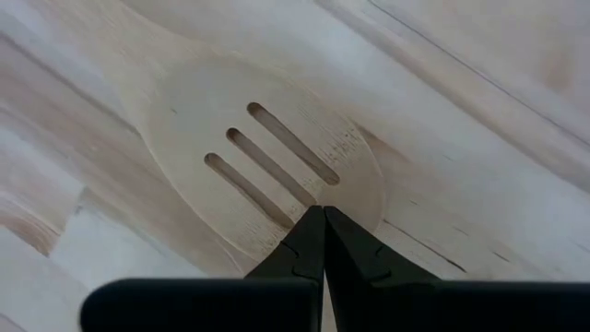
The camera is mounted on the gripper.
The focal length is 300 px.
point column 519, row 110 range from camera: 95 mm
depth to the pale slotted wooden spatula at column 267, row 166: 113 mm
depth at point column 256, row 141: 112 mm
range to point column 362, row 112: 102 mm
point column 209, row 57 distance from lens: 107 mm
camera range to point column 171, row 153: 117 mm
